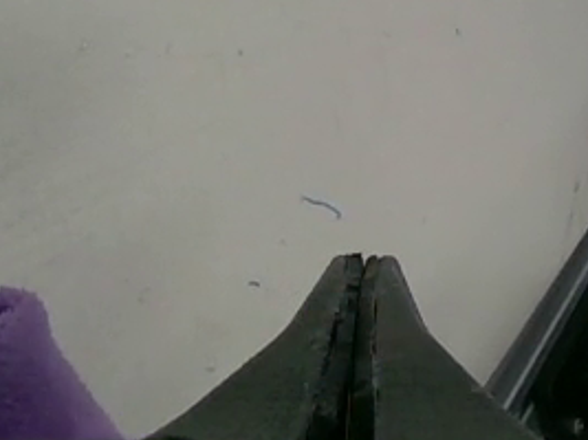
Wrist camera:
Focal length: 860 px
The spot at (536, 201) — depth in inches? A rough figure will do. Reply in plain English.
Measured from the camera, the spot at (536, 201) is 19 inches away.
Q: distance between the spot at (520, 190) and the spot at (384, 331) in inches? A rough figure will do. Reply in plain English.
distance from the spot at (520, 190) to the spot at (384, 331) is roughly 15 inches
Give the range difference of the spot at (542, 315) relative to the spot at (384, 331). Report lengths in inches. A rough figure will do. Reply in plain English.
How much farther the spot at (542, 315) is than the spot at (384, 331) from the camera: 14 inches.
